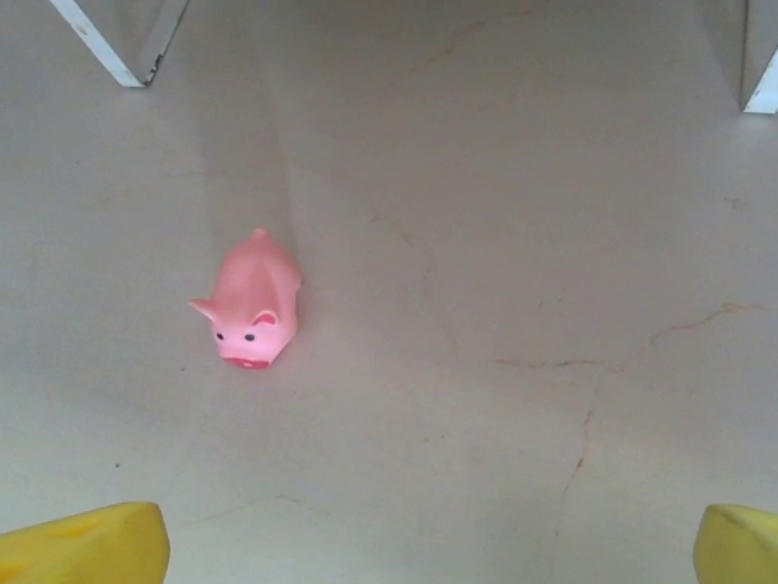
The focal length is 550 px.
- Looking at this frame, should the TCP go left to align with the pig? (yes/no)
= yes
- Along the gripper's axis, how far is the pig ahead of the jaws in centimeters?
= 10.6
